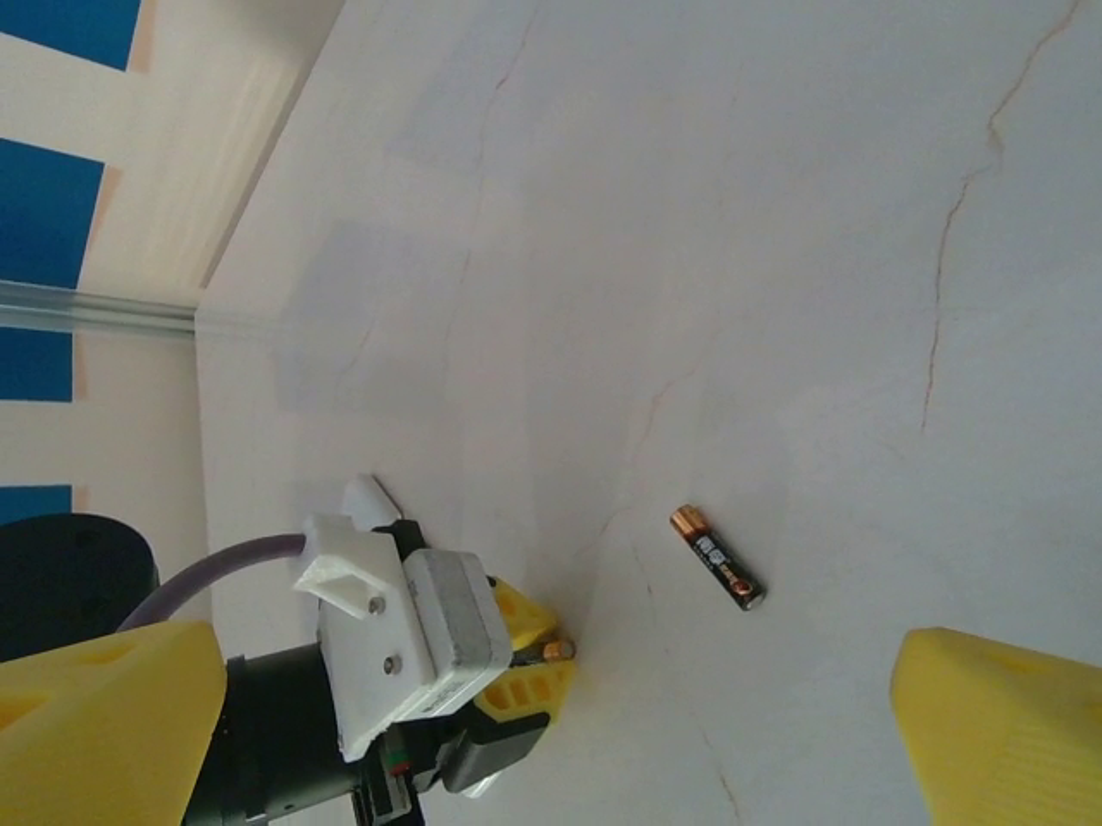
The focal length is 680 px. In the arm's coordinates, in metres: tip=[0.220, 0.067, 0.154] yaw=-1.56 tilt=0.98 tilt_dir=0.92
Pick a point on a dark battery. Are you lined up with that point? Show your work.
Dark battery: at (732, 575)
Spot straight below the gripper: (952, 558)
Error right in the picture ≈ -0.067 m
Error up in the picture ≈ -0.012 m
Picture right, in the arm's axes = (cos(yaw), sin(yaw)) = (cos(-1.56), sin(-1.56)) = (0.011, -1.000)
Picture up, in the arm's axes = (-sin(yaw), cos(yaw)) = (1.000, 0.011)
Move = error right × picture right + error up × picture up = -0.067 × (0.011, -1.000) + (-0.012) × (1.000, 0.011) = (-0.013, 0.067) m
Goal = tip + move = (0.220, 0.067) + (-0.013, 0.067) = (0.207, 0.134) m
Distance to move = √((-0.013)² + 0.067²) = 0.068 m
Lined up (within 0.02 m)? 0.068 ≥ 0.02, so no
